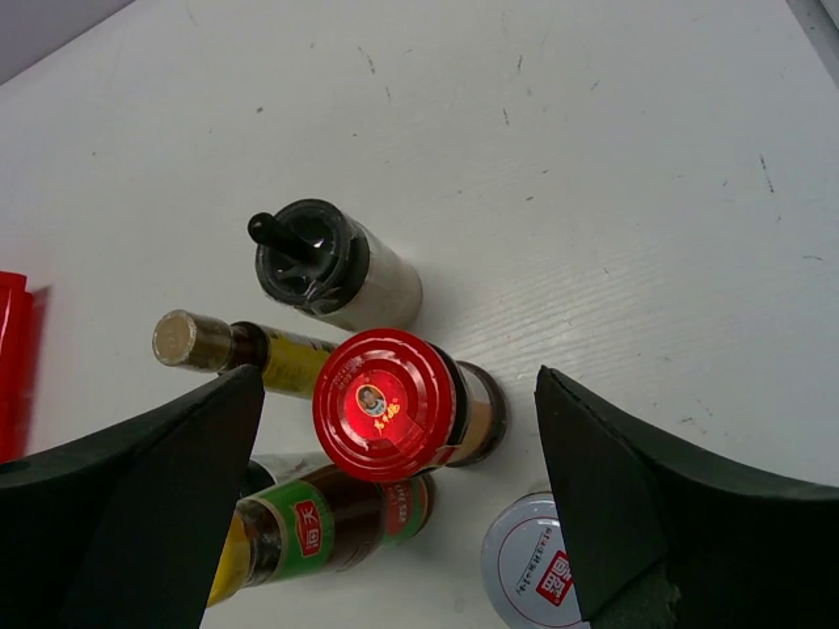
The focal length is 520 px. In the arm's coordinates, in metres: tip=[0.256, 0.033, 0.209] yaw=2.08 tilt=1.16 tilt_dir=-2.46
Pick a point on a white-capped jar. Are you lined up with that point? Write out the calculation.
White-capped jar: pixel (526, 569)
Going straight down, the gripper lands at: (473, 403)
Gap right in the picture ~ 0.016 m
Gap up in the picture ~ -0.070 m
Picture right, in the arm's axes = (cos(yaw), sin(yaw)) = (cos(2.08), sin(2.08)) = (-0.487, 0.873)
Picture up, in the arm's axes = (-sin(yaw), cos(yaw)) = (-0.873, -0.487)
Move = gap right * picture right + gap up * picture up = 0.016 * (-0.487, 0.873) + (-0.070) * (-0.873, -0.487) = (0.053, 0.048) m
New position = tip + move = (0.256, 0.033) + (0.053, 0.048) = (0.309, 0.081) m
Distance to move = sqrt(0.053**2 + 0.048**2) = 0.072 m
Lined up (within 0.02 m)? 0.072 >= 0.02, so no
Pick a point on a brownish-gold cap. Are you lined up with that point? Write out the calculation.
Brownish-gold cap: pixel (193, 341)
Going straight down, the gripper lands at: (473, 403)
Gap right in the picture ~ -0.124 m
Gap up in the picture ~ 0.029 m
Picture right, in the arm's axes = (cos(yaw), sin(yaw)) = (cos(2.08), sin(2.08)) = (-0.487, 0.873)
Picture up, in the arm's axes = (-sin(yaw), cos(yaw)) = (-0.873, -0.487)
Move = gap right * picture right + gap up * picture up = -0.124 * (-0.487, 0.873) + 0.029 * (-0.873, -0.487) = (0.035, -0.122) m
New position = tip + move = (0.256, 0.033) + (0.035, -0.122) = (0.291, -0.089) m
Distance to move = sqrt(0.035**2 + (-0.122)**2) = 0.127 m
Lined up (within 0.02 m)? 0.127 >= 0.02, so no
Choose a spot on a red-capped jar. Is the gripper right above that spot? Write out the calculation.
Red-capped jar: pixel (400, 412)
Going straight down, the gripper lands at: (473, 403)
Gap right in the picture ~ -0.026 m
Gap up in the picture ~ -0.004 m
Picture right, in the arm's axes = (cos(yaw), sin(yaw)) = (cos(2.08), sin(2.08)) = (-0.487, 0.873)
Picture up, in the arm's axes = (-sin(yaw), cos(yaw)) = (-0.873, -0.487)
Move = gap right * picture right + gap up * picture up = -0.026 * (-0.487, 0.873) + (-0.004) * (-0.873, -0.487) = (0.016, -0.021) m
New position = tip + move = (0.256, 0.033) + (0.016, -0.021) = (0.272, 0.012) m
Distance to move = sqrt(0.016**2 + (-0.021)**2) = 0.026 m
Lined up (within 0.02 m)? 0.026 >= 0.02, so no
